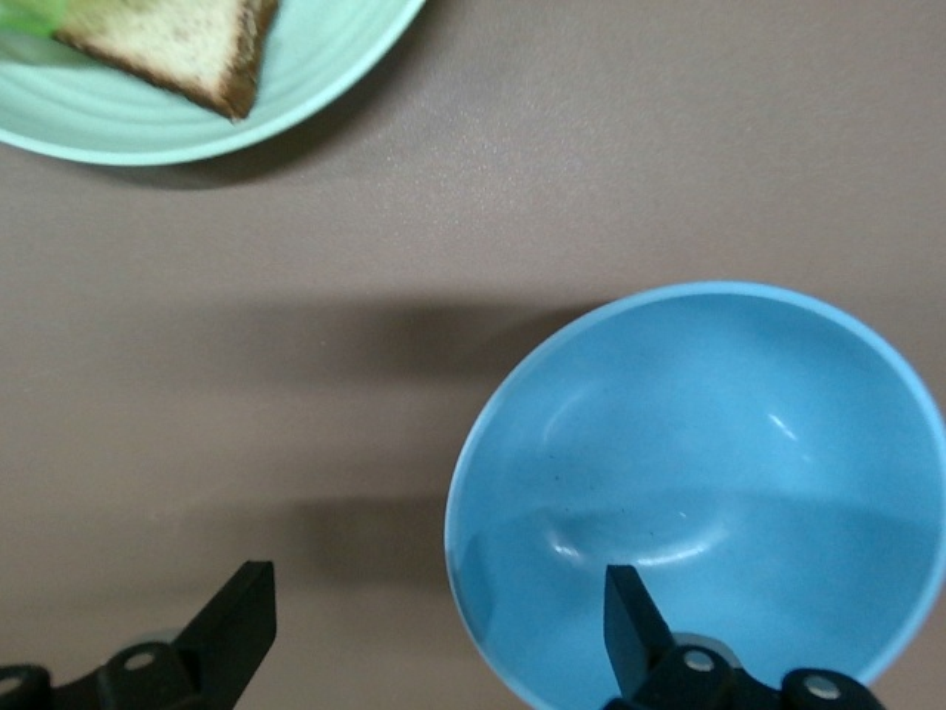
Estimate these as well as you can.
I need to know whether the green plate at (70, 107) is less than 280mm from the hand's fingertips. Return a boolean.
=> true
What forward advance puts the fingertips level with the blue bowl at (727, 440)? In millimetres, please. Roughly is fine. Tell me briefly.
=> Looks like 25mm.
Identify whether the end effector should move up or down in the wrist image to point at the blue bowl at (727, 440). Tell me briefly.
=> Up from the camera's view.
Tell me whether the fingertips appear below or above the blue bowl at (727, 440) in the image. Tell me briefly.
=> The fingertips appear below the blue bowl at (727, 440) in the image.
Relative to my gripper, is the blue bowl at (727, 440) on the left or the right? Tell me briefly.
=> Looks like right.
